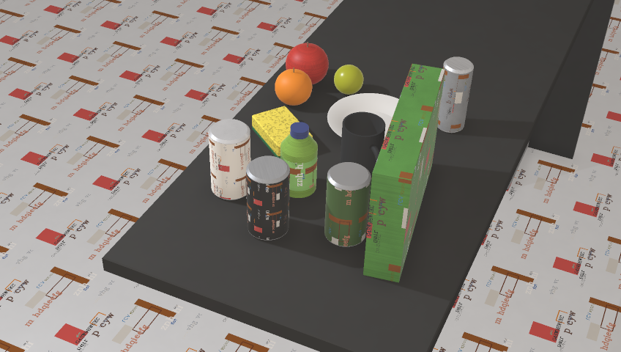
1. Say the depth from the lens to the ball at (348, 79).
~1.70 meters
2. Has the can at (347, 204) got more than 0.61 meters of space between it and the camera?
Yes
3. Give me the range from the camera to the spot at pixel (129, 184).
~2.90 meters
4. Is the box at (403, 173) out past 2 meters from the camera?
No
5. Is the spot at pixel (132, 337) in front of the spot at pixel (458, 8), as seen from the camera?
No
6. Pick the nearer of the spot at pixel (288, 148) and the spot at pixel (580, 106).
The spot at pixel (288, 148)
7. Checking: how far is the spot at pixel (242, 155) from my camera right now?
~1.43 meters
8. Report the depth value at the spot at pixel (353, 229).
~1.37 meters
